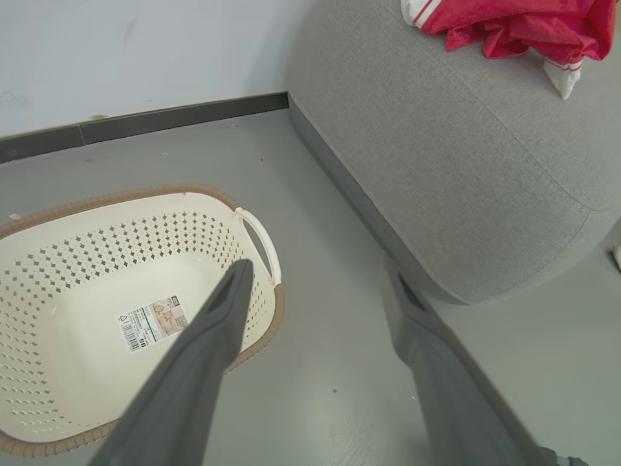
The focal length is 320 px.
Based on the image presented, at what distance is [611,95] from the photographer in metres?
0.429

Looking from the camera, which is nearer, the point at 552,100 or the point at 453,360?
the point at 453,360

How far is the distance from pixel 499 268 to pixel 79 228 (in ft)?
1.663

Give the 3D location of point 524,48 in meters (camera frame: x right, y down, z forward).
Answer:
(0.262, -0.226, 0.369)

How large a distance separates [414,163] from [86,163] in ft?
1.735

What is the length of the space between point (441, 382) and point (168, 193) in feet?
1.265

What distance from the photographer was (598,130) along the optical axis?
0.367m

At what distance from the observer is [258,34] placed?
551 millimetres

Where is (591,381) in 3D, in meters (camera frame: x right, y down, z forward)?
(0.590, 0.314, 0.639)

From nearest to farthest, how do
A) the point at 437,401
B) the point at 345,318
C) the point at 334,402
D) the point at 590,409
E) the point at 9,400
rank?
the point at 437,401
the point at 9,400
the point at 334,402
the point at 345,318
the point at 590,409

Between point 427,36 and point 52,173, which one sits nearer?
point 427,36

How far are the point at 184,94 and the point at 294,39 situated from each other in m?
0.232

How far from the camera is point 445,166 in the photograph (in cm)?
40.5

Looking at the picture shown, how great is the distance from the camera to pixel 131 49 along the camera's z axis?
46.5 cm

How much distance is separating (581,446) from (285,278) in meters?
0.623

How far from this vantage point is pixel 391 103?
433 millimetres

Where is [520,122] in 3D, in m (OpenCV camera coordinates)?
(0.242, -0.128, 0.354)

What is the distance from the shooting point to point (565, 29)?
12.23 inches

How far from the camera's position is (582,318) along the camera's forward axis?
725 mm

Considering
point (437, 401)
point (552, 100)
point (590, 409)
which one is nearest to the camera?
point (437, 401)

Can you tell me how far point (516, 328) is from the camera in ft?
2.128

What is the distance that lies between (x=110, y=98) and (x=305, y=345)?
499 mm

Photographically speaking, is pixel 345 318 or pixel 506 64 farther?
pixel 345 318
